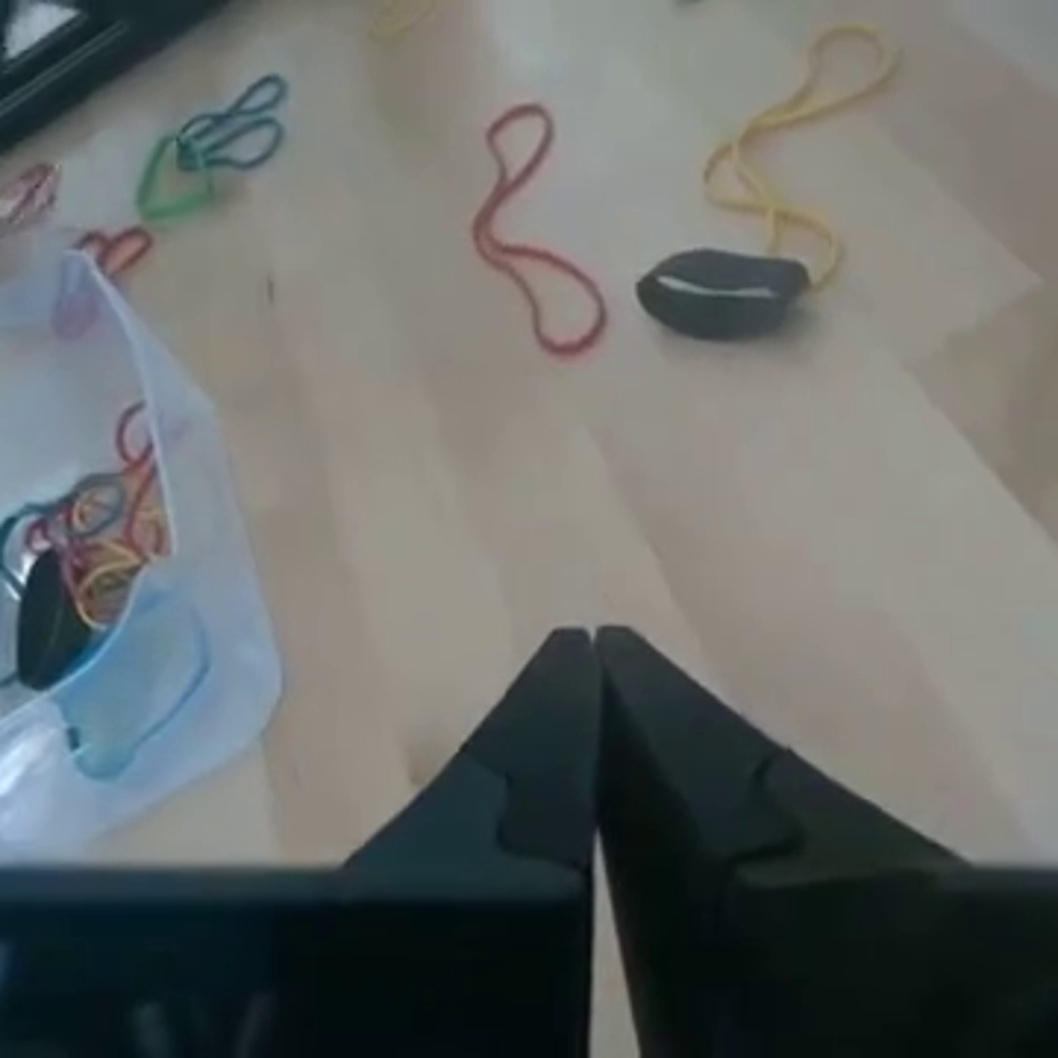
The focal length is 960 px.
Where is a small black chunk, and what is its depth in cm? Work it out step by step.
Location: (718, 295)
Opposite edges: (639, 295), (800, 295)
Span in pixels = 800 - 639 = 161 px
Actual span: about 5.3 cm
Distance = focal length * actual span / span in pixels = 960 * 5.3 / 161 = 31.6 cm
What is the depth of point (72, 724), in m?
0.26
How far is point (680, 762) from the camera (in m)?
0.07
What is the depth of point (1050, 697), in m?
0.23
